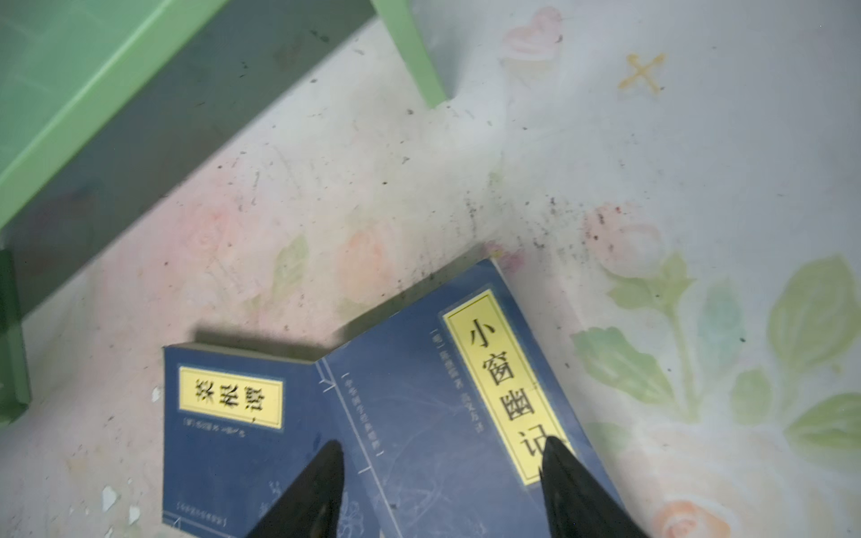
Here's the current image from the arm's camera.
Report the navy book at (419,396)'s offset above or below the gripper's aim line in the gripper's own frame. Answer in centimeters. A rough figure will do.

down: 5 centimetres

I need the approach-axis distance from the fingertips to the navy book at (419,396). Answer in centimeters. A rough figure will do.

approximately 7 centimetres

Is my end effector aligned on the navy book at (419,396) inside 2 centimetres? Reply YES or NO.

NO

